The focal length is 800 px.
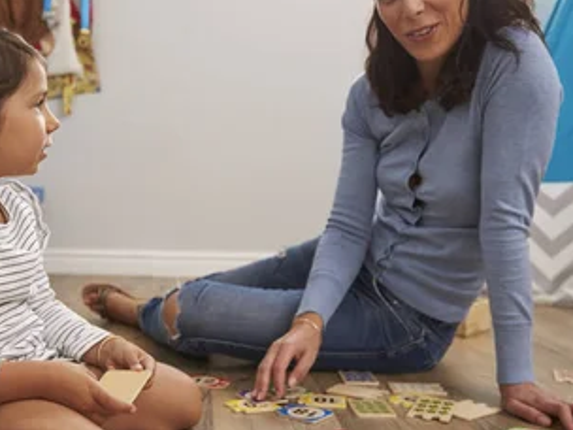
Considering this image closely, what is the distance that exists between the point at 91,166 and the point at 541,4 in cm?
188

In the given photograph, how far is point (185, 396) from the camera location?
119cm

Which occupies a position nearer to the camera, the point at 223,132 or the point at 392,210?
the point at 392,210

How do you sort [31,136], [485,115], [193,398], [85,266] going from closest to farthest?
[31,136] → [193,398] → [485,115] → [85,266]

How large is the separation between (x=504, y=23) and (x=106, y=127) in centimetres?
198

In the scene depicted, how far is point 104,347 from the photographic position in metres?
1.11

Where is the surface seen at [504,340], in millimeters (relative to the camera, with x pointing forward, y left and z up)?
(1346, -345, -201)

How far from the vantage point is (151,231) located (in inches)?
124

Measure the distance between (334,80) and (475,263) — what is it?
70.6 inches

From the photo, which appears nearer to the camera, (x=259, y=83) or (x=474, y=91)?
(x=474, y=91)

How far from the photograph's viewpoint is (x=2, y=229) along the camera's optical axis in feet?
3.30

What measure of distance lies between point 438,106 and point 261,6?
1.79 meters

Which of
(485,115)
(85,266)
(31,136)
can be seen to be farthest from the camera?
(85,266)

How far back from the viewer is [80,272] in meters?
3.08

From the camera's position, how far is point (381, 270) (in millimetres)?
1569

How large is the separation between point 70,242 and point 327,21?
1.33m

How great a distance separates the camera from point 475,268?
4.99 feet

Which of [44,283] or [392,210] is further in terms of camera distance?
[392,210]

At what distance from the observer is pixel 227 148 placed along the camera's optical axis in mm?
3154

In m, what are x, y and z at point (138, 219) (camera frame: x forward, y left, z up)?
(3.13, 0.59, -0.02)

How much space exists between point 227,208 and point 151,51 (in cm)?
68

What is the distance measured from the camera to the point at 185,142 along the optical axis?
3.13m

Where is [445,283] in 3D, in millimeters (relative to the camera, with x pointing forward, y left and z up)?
(1517, -287, -126)
